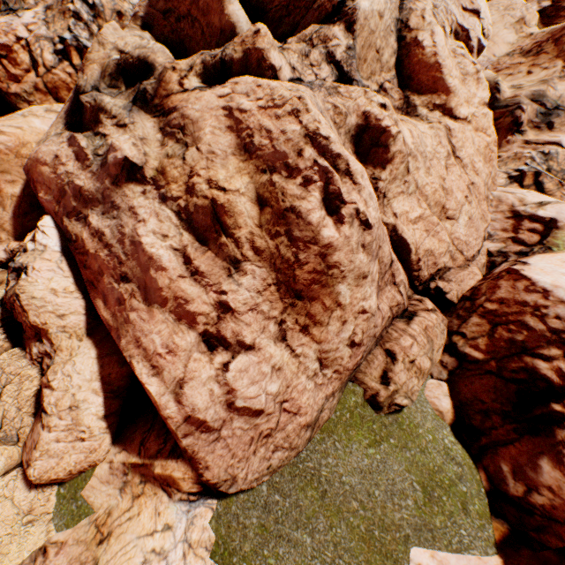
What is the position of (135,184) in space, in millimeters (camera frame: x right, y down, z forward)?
(-2913, -1933, 5598)

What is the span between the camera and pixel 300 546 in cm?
512

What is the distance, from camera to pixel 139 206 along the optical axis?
545cm

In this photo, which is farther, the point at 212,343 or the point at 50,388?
the point at 50,388

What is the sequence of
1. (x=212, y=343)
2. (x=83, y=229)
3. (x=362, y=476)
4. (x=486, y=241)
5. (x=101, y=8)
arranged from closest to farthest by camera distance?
(x=212, y=343)
(x=362, y=476)
(x=83, y=229)
(x=486, y=241)
(x=101, y=8)

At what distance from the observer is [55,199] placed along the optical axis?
6.42 meters

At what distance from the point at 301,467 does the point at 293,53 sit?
8.88 meters

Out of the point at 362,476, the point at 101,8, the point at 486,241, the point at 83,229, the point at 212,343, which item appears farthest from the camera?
the point at 101,8

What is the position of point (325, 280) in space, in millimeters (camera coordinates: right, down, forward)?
(738, -38, 4871)

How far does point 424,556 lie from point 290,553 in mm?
2355

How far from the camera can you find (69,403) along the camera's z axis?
556 centimetres

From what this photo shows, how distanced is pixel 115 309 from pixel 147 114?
4.49 metres

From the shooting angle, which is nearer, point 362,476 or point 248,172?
point 248,172

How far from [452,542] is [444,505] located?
0.53m

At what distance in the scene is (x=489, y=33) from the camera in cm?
1464

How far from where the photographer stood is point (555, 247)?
7.82 meters

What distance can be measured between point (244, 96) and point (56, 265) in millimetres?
5286

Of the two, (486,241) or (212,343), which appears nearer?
(212,343)

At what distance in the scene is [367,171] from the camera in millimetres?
6574

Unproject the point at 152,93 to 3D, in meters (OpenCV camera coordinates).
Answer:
(-2.92, -4.25, 6.34)

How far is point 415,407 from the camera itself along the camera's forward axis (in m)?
6.23

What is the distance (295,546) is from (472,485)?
12.0ft

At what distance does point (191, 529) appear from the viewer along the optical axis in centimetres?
528
